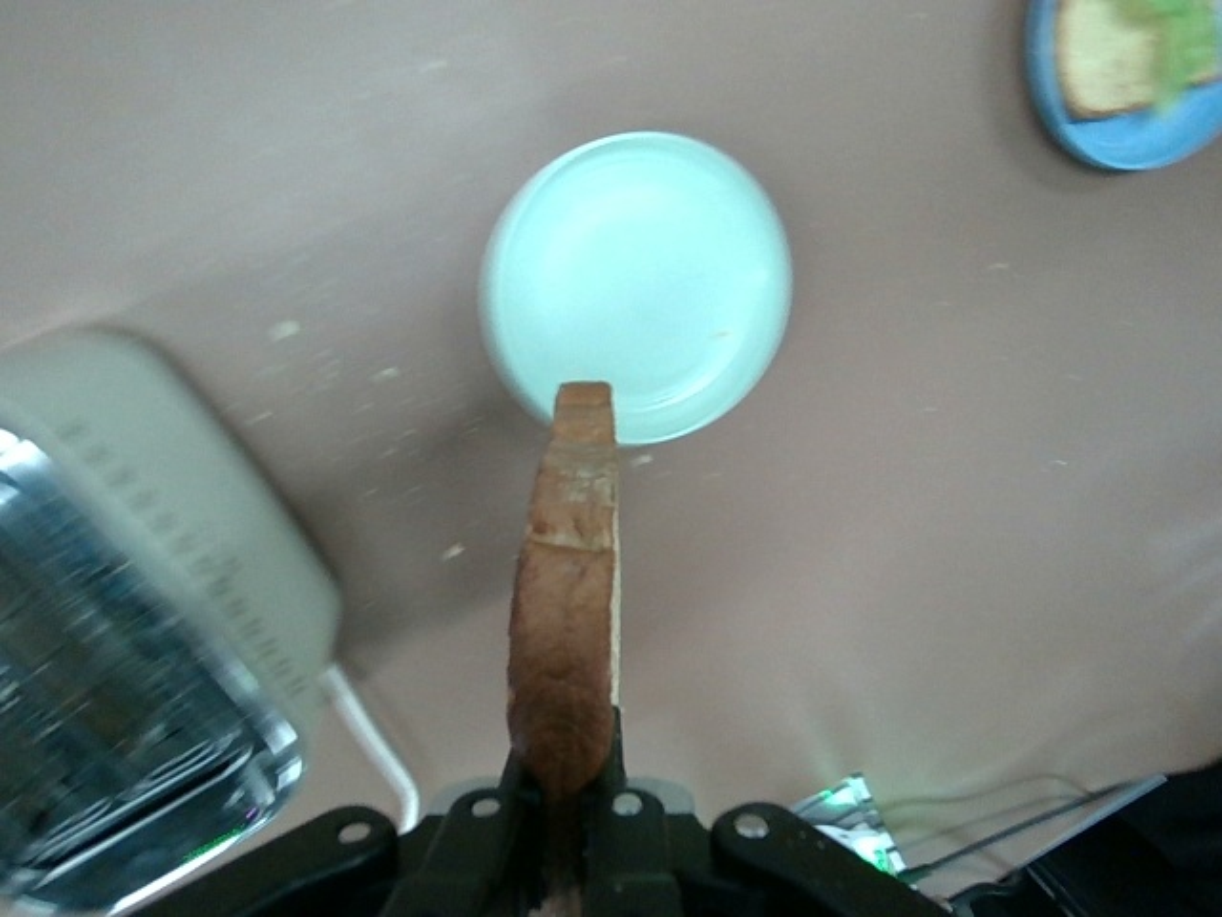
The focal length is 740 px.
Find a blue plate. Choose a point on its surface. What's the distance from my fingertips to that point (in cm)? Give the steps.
Where the fingertips would meet: pixel (570, 746), depth ≈ 16.4 cm
Blue plate: pixel (638, 272), depth ≈ 49.2 cm
Forward = object depth - fingertip depth = 49.2 - 16.4 = 32.8 cm
Right of the fingertips ≈ 2.5 cm
Down from the fingertips ≈ -19.1 cm
Total distance = √(forward² + right² + down²) = √(32.8² + 2.5² + (-19.1)²) = 38.0 cm
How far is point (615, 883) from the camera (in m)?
0.091
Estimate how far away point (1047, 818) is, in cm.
78.1
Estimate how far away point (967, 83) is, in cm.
50.3
